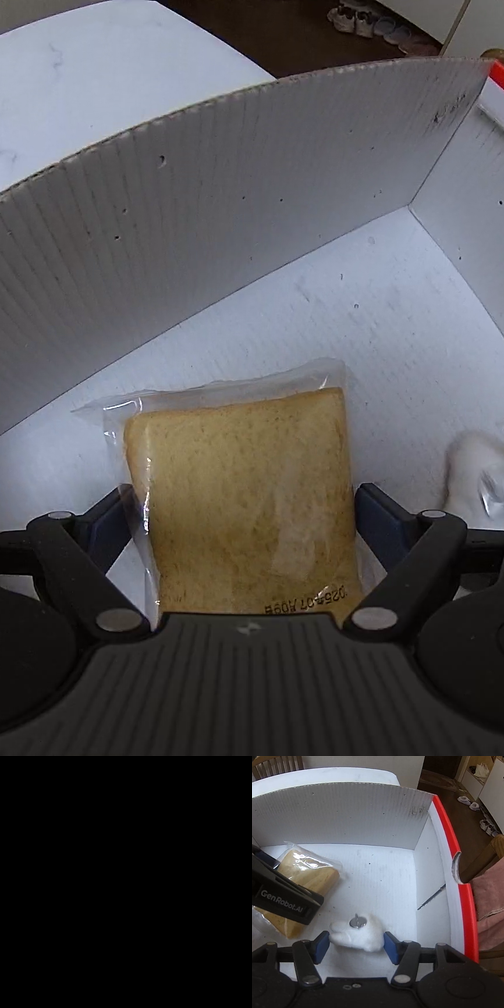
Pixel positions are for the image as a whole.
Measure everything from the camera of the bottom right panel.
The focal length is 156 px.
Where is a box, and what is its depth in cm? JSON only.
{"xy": [447, 843], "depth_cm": 11.6}
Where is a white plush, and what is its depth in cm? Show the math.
Position in the image: (358, 933)
Edges: (355, 949), (358, 914)
Apparent size = √((358 − 355)² + (949 − 914)²) = 35 px
Physical size ≈ 3.2 cm
Depth = focal length × physical size ÷ apparent size = 156 × 3.2 ÷ 35 = 14.3 cm
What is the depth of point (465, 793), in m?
1.534
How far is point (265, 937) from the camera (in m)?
0.184
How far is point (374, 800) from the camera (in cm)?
15.9
